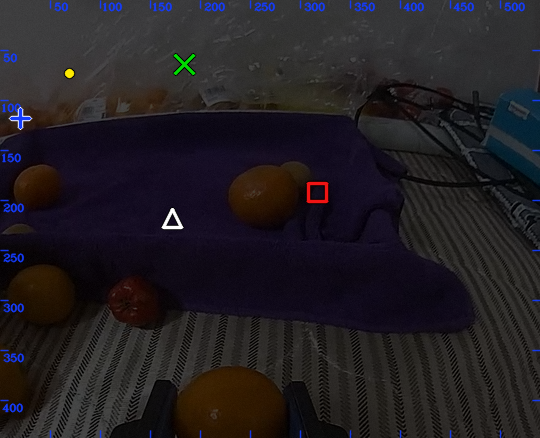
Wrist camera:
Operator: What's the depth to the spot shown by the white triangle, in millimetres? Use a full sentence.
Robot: Measured from the camera, the spot shown by the white triangle is 256 mm away.
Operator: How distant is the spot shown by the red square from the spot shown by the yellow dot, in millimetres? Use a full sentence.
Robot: The spot shown by the yellow dot and the spot shown by the red square are 405 mm apart.
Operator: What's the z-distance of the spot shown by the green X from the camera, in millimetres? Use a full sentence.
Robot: From the viewpoint of this photo, the spot shown by the green X is 442 mm away.
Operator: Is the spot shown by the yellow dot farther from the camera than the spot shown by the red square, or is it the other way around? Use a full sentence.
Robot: Depth comparison of the spot shown by the yellow dot and the spot shown by the red square: the farther is the spot shown by the yellow dot.
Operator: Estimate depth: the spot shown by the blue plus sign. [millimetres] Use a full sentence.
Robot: The camera depth at the spot shown by the blue plus sign is 448 mm.
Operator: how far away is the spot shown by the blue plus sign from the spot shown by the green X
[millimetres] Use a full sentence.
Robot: distance from the spot shown by the green X to the spot shown by the blue plus sign is roughly 240 mm
